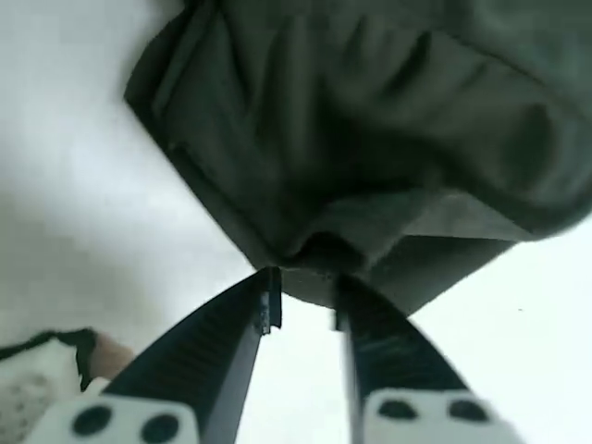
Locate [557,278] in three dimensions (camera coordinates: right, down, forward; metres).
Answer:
(0.096, 0.021, 0.159)

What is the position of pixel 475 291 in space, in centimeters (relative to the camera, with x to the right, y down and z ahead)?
(6.5, 2.7, 16.0)

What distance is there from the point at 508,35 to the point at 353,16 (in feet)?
0.154

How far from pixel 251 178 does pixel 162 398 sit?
0.078 metres

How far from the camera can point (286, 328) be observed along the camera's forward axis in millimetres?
165

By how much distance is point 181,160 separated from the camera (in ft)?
0.455

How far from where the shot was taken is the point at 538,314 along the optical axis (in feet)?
0.541

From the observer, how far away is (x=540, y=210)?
0.141 metres

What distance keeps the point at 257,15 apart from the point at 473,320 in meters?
0.134

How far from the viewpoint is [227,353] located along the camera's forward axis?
0.094 m

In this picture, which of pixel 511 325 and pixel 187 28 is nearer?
pixel 187 28

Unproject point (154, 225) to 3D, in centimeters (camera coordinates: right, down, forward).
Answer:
(-5.3, 0.1, 14.7)

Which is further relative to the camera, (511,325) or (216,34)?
(511,325)

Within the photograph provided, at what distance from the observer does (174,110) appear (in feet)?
0.436

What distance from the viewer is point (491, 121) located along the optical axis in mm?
134

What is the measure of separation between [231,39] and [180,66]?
1.8 cm

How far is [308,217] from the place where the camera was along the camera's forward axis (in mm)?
142

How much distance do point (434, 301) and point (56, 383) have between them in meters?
0.146

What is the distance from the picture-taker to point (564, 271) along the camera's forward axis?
0.518 feet
